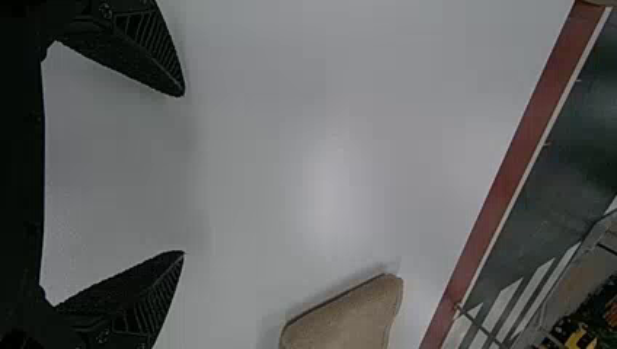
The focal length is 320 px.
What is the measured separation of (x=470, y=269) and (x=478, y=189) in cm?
298.8

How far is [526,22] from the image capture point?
0.324m

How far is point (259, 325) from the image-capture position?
1.096ft

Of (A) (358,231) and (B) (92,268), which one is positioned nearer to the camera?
(B) (92,268)

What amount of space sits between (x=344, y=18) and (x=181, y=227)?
192mm

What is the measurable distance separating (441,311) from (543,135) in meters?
1.873

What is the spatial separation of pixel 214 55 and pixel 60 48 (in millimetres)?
75

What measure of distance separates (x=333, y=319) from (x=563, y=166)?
356.6 centimetres

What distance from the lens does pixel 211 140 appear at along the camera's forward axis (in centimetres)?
21.4

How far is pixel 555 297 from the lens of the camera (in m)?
5.596

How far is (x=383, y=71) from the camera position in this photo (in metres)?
0.262

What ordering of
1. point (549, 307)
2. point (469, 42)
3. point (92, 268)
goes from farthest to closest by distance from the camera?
point (549, 307)
point (469, 42)
point (92, 268)

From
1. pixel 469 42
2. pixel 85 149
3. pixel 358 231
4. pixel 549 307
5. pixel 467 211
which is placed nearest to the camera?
pixel 85 149

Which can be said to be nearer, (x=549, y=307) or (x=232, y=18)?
(x=232, y=18)

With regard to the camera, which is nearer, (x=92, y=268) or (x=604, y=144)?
(x=92, y=268)

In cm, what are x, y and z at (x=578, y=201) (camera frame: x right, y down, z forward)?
(327.6, 34.2, 378.8)

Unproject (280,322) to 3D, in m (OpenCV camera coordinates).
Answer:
(-0.032, 0.167, 0.351)

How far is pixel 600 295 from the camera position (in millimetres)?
7692

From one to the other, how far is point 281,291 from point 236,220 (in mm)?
115

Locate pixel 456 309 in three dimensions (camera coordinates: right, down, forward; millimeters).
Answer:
(1544, 1423, 3275)

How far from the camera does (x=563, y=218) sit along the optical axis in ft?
12.448

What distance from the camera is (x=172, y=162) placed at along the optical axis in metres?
0.207

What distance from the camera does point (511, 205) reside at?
2746 millimetres
